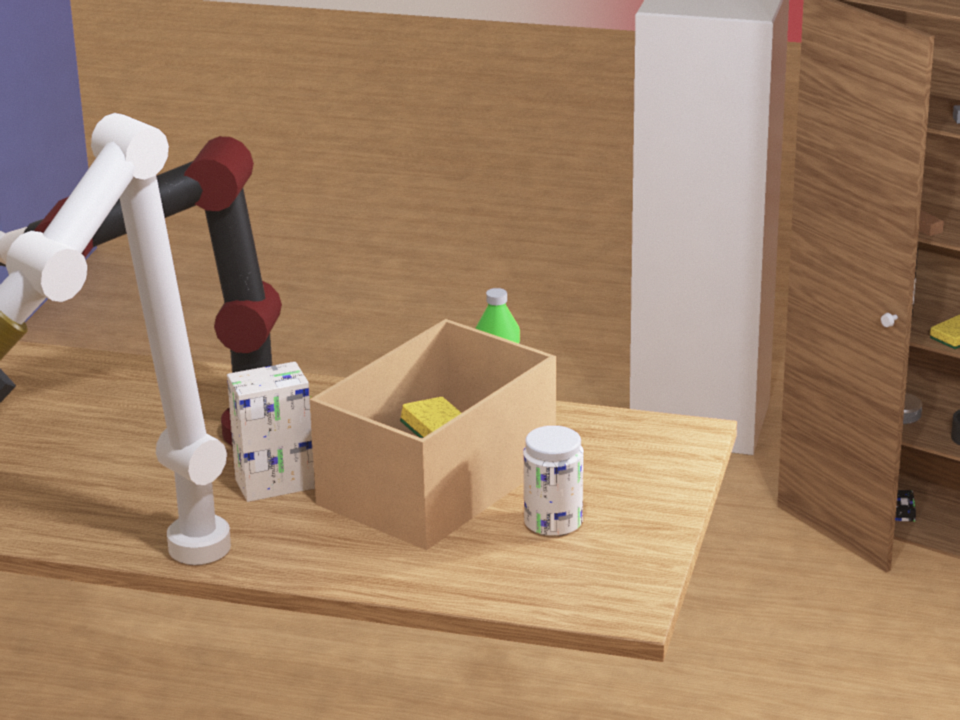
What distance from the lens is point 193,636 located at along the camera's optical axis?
450.8 centimetres

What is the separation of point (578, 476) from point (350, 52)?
4659mm

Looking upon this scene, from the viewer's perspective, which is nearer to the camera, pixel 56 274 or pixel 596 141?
pixel 56 274

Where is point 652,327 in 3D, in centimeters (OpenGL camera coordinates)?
(38.7, 7.3, -501.1)

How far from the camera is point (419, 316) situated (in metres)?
5.753

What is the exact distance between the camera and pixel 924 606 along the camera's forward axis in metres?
4.554

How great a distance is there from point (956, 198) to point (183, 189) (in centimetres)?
201.9

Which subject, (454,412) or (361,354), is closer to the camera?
(454,412)

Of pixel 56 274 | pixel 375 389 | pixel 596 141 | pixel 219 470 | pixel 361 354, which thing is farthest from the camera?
pixel 596 141

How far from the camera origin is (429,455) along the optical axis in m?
2.976

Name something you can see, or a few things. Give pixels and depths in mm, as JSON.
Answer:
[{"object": "box", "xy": [271, 431], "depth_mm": 3116}]

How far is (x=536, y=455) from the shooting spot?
300.6 cm

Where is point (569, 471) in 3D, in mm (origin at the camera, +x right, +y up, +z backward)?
(121, -151, -3011)

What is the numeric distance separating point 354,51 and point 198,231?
4.850 ft

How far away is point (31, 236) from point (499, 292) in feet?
2.889

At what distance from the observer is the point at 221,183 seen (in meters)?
3.089

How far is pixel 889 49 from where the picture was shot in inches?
165.43

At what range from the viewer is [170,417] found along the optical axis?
9.578 feet
